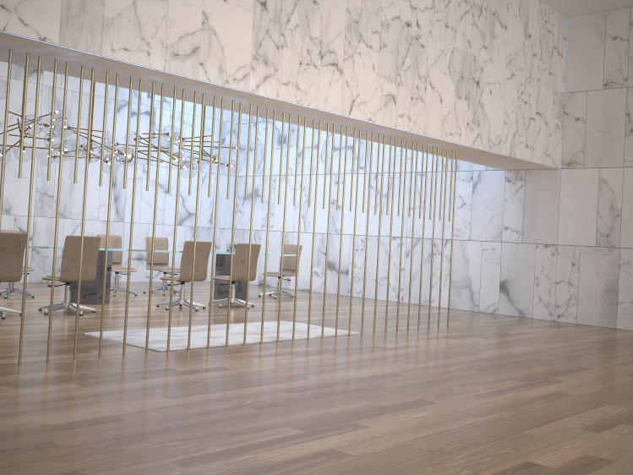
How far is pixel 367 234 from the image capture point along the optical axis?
907 centimetres

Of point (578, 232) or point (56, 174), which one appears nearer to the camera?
point (578, 232)

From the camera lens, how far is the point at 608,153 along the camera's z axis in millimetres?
11889

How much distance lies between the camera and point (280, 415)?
4.74 meters

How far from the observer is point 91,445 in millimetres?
3826

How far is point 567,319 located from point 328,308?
386cm

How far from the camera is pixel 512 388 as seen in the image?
6.15m

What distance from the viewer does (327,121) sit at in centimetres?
872

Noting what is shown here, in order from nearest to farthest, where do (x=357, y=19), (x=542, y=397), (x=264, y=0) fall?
(x=542, y=397) < (x=264, y=0) < (x=357, y=19)

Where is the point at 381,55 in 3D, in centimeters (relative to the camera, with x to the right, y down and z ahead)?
(76, -212, 870)

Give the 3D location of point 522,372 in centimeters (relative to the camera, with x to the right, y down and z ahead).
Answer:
(190, 124, 700)

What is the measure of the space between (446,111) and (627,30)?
4052 millimetres

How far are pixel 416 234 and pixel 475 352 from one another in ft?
20.4

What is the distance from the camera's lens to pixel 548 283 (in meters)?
12.5

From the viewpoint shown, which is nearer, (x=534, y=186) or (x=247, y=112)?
(x=247, y=112)

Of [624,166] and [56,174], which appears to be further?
[56,174]

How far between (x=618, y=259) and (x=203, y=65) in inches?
307

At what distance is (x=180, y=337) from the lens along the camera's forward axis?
305 inches

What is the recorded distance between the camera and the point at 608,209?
11850 millimetres

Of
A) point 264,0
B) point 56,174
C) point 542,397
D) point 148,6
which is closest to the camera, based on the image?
point 542,397

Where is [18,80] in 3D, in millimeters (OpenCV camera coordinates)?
(-5516, -2898, 13653)

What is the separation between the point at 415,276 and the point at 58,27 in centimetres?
965

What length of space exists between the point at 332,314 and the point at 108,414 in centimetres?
697
